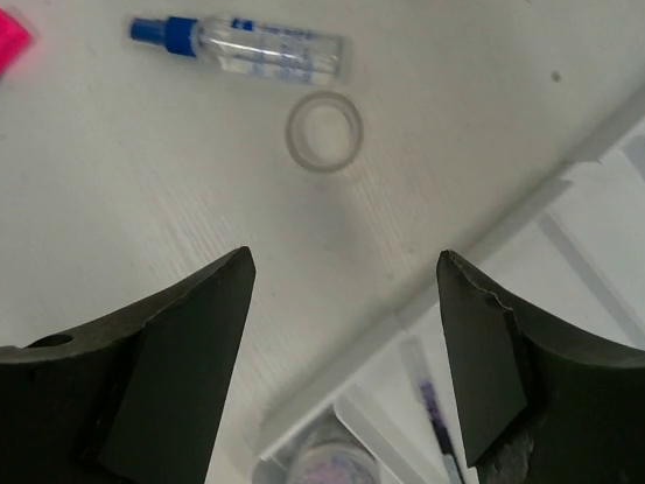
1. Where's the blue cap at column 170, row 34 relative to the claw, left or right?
Left.
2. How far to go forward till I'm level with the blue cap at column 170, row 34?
6.7 inches.
